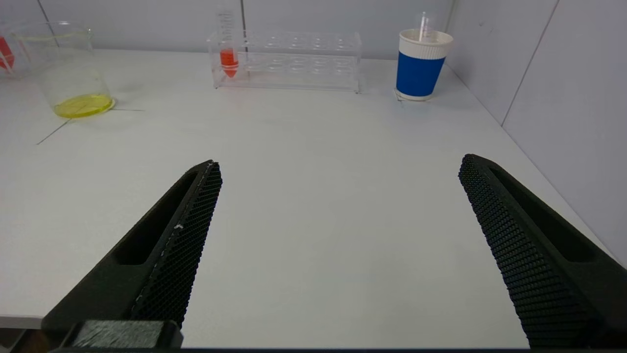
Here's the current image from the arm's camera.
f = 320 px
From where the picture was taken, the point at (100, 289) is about three inches away.
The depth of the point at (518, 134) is sixteen inches.
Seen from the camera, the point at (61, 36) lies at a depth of fifteen inches.
